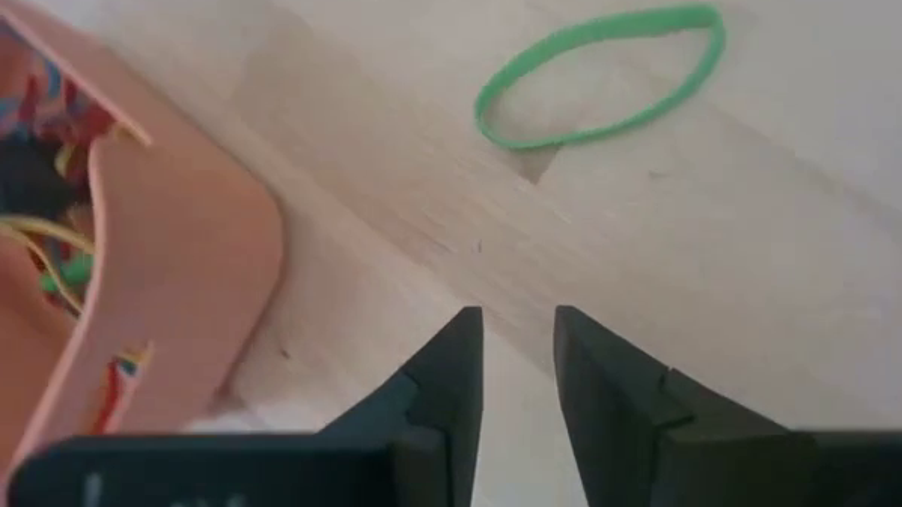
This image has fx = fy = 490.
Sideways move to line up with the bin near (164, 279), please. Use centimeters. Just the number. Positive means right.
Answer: -9.6
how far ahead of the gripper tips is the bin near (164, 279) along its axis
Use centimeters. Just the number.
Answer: 2.4
